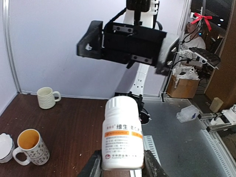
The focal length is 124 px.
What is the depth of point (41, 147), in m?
0.323
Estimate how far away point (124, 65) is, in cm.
70.3
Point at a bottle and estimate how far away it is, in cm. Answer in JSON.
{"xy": [122, 134], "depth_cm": 8.2}
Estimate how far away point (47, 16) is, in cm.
49.6
